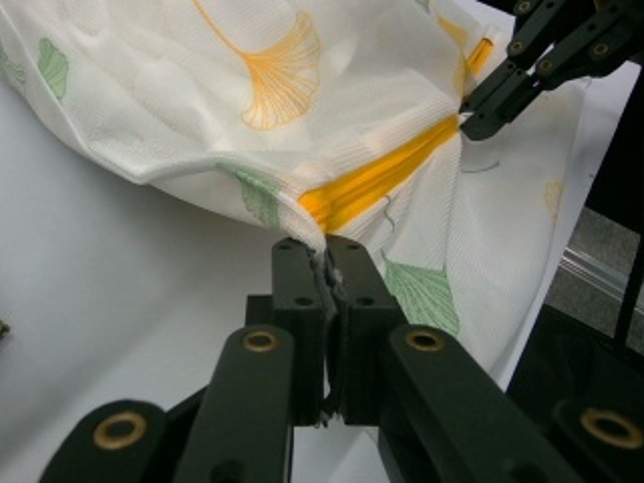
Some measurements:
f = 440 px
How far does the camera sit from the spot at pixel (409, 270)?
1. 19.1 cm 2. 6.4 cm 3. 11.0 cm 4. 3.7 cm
1
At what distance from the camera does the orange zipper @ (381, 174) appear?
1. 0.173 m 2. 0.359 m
1
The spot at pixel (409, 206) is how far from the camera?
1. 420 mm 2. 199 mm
2
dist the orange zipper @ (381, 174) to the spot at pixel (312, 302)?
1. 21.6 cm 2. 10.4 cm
2
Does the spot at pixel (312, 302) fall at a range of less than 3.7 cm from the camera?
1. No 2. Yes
1
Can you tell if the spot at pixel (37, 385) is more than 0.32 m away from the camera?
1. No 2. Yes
1
